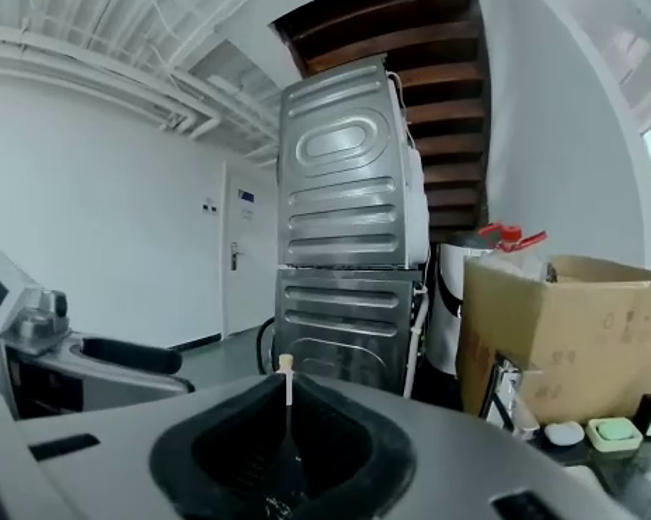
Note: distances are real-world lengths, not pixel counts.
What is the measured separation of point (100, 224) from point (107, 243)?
6.43 inches

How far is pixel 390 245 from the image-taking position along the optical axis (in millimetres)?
660

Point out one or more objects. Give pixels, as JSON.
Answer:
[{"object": "cardboard box", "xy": [574, 328]}]

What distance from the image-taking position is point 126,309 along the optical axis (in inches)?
51.29

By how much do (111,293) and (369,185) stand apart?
201.1 cm

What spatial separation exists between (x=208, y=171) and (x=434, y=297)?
97.35 inches

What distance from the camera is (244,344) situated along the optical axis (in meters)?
2.207

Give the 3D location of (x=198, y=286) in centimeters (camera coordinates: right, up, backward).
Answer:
(-132.3, -27.9, -195.8)

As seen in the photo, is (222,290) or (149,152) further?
(222,290)

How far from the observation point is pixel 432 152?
63.21 inches

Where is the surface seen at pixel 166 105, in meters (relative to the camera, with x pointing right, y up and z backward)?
(-1.339, 1.403, -1.310)

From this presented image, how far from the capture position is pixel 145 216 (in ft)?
4.807

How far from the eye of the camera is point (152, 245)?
1.529 m

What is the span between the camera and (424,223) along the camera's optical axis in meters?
0.663

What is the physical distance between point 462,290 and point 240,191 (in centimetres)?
251.2

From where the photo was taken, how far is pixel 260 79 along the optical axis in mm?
1582

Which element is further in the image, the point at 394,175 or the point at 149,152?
the point at 149,152

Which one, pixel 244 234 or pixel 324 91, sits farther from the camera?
pixel 244 234
